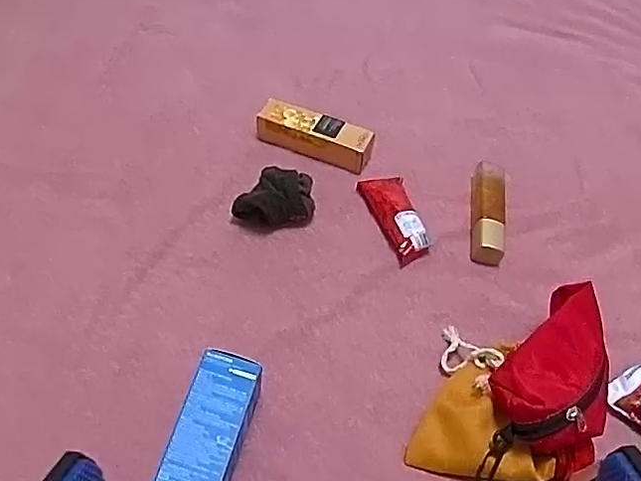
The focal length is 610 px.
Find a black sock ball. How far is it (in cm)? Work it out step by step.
Location: (271, 200)
Edges: (234, 198), (314, 198)
Apparent size = 314 - 234 = 80 px
Actual size ≈ 7.6 cm
Distance = focal length * actual size / apparent size = 610 * 7.6 / 80 = 58.0 cm
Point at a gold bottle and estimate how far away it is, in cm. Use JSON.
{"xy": [488, 212], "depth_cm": 60.6}
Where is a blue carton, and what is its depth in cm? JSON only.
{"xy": [197, 470], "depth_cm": 39.7}
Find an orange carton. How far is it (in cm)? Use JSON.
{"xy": [316, 135], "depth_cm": 62.9}
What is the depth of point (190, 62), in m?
0.74
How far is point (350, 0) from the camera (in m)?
0.89
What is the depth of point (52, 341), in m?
0.49
